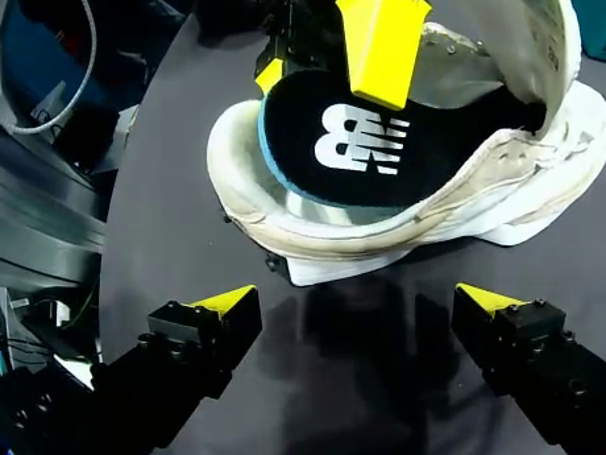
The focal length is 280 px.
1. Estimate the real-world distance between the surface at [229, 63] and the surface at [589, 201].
~40.0 cm.
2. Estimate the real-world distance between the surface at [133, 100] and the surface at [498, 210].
~102.6 cm.
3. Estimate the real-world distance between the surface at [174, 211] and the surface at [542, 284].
~31.3 cm.
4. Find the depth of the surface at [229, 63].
~28.4 cm.
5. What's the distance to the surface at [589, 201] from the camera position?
~13.7 cm.
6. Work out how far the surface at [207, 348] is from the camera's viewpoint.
~7.3 cm.
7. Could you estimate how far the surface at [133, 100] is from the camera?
~75.7 cm.
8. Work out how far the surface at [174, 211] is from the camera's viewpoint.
~24.7 cm.
